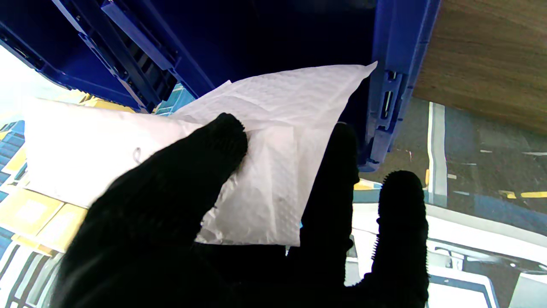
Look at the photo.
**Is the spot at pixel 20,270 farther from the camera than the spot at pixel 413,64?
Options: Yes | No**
Yes

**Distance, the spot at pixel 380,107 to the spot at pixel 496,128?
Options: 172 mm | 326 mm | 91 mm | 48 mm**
326 mm

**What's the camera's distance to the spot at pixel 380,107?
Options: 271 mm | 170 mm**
170 mm

